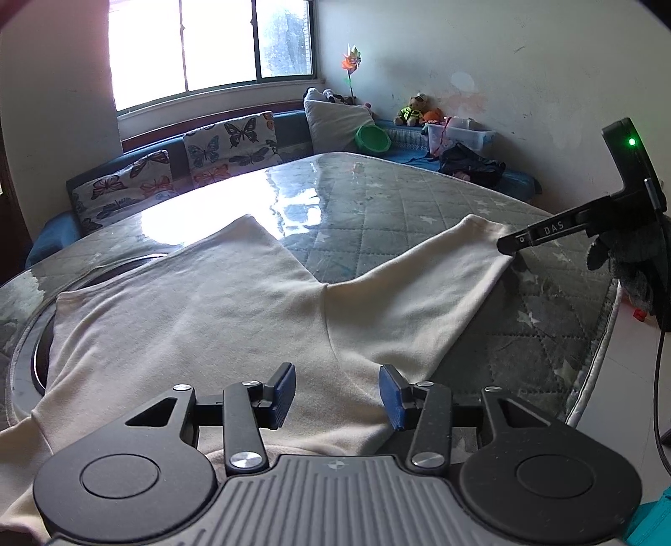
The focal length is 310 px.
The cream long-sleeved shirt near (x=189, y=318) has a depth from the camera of 25cm.
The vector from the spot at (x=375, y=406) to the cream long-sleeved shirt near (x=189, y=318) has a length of 17cm.
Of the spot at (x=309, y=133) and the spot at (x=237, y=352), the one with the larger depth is the spot at (x=309, y=133).
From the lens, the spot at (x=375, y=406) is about 16cm away.
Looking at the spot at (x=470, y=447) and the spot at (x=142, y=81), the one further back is the spot at (x=142, y=81).
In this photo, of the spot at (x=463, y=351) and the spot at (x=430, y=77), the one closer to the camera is the spot at (x=463, y=351).
